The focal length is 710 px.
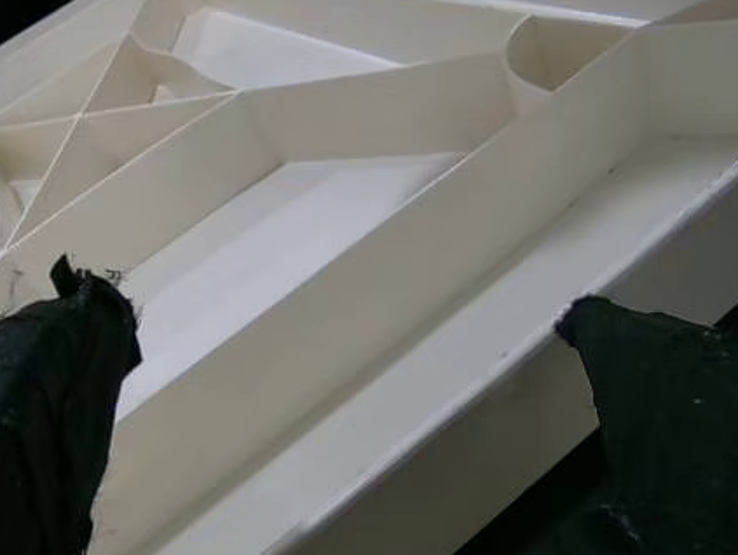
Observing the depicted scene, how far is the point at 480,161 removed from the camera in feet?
0.493

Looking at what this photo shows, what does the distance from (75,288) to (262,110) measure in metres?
0.132

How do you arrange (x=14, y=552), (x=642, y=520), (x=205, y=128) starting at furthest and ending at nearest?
(x=205, y=128) → (x=642, y=520) → (x=14, y=552)

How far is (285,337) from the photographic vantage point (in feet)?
0.464

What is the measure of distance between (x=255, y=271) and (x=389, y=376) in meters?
0.067

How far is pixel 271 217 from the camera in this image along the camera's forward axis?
0.221 meters

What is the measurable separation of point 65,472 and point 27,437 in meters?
0.011

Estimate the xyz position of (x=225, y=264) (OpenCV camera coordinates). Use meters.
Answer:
(-0.044, -0.004, 0.212)

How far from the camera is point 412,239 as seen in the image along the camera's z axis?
0.148 metres

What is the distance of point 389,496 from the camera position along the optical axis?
3.97 inches

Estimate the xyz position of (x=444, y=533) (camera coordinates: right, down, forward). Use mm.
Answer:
(11, 39, 114)

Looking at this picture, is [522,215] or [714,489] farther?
[522,215]

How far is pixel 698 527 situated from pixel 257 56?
0.956ft

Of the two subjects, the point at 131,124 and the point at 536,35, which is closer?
the point at 536,35

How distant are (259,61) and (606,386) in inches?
10.37

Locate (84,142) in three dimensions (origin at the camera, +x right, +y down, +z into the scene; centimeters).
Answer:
(-11.0, -5.2, 26.3)

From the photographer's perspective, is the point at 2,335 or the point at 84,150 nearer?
the point at 2,335

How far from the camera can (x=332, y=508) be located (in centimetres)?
9.5

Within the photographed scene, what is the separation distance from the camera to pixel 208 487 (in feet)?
0.480

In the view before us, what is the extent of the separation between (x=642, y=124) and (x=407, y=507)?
115 millimetres

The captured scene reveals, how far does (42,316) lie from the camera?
8.0 centimetres

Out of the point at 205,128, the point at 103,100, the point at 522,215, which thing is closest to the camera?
the point at 522,215

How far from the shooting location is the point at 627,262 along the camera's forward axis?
11.3cm
